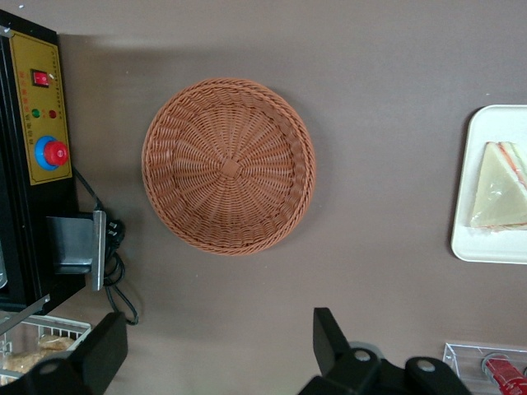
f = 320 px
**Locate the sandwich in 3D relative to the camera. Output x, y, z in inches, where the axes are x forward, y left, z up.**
[21.2, -15.6, -0.1]

